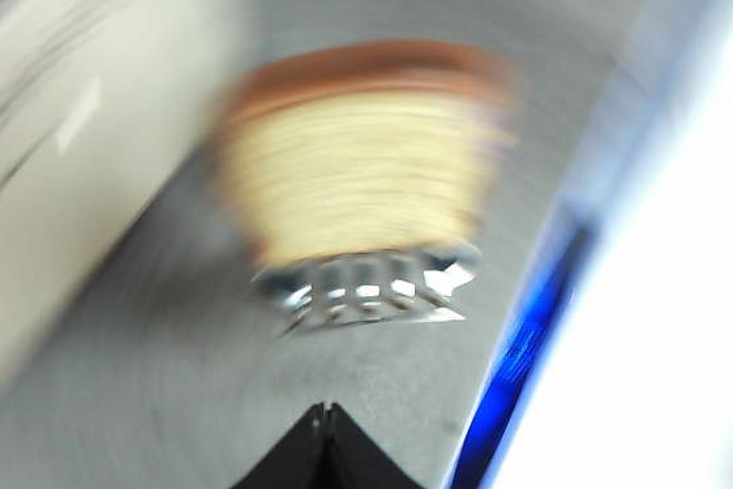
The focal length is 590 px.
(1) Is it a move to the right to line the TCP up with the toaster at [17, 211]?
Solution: No
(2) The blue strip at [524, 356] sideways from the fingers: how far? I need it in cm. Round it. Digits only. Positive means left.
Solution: -11
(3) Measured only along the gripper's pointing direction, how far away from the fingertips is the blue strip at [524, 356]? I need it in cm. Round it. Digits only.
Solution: 17
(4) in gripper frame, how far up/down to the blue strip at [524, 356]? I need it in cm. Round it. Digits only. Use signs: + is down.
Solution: 7
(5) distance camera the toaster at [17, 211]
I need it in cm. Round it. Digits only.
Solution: 23
